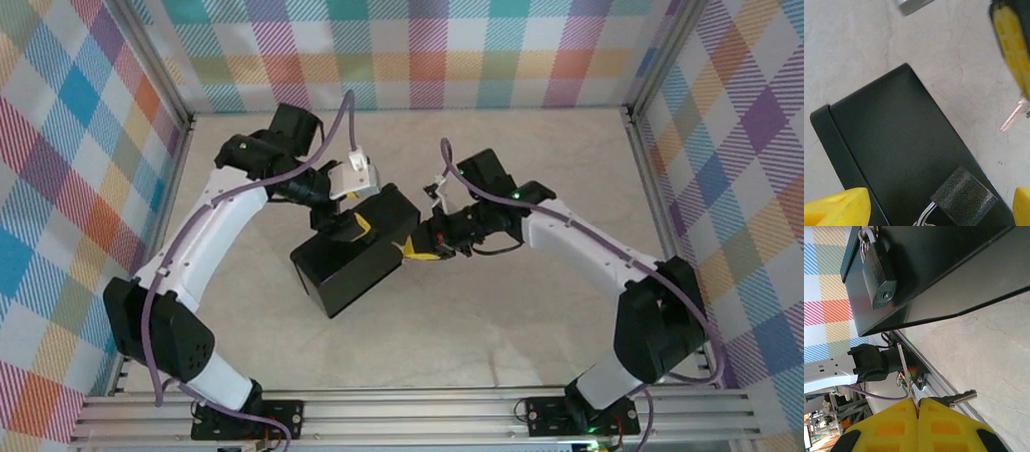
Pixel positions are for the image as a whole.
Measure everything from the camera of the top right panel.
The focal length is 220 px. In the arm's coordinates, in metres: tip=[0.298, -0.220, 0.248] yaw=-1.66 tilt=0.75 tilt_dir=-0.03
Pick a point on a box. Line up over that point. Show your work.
Box: pixel (893, 149)
Going straight down, the gripper lands at: (945, 194)
Offset right in the image ~ -0.036 m
Offset up in the image ~ 0.029 m
Image right, in the arm's axes = (cos(yaw), sin(yaw)) = (cos(-1.66), sin(-1.66)) = (-0.089, -0.996)
Image up, in the arm's axes = (-sin(yaw), cos(yaw)) = (0.996, -0.089)
Move = offset right * image right + offset up * image up = -0.036 * (-0.089, -0.996) + 0.029 * (0.996, -0.089) = (0.032, 0.033) m
Target = tip + move = (0.298, -0.220) + (0.032, 0.033) = (0.330, -0.187) m
Distance to move = sqrt(0.032**2 + 0.033**2) = 0.046 m
Lined up already (within 0.02 m)? 0.046 >= 0.02, so no
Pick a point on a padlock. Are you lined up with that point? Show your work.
Padlock: pixel (963, 197)
Going straight down, the gripper lands at: (945, 194)
Offset right in the image ~ 0.011 m
Offset up in the image ~ -0.002 m
Image right, in the arm's axes = (cos(yaw), sin(yaw)) = (cos(-1.66), sin(-1.66)) = (-0.089, -0.996)
Image up, in the arm's axes = (-sin(yaw), cos(yaw)) = (0.996, -0.089)
Move = offset right * image right + offset up * image up = 0.011 * (-0.089, -0.996) + (-0.002) * (0.996, -0.089) = (-0.003, -0.011) m
Target = tip + move = (0.298, -0.220) + (-0.003, -0.011) = (0.295, -0.231) m
Distance to move = sqrt((-0.003)**2 + (-0.011)**2) = 0.011 m
Lined up (within 0.02 m)? 0.011 < 0.02, so yes
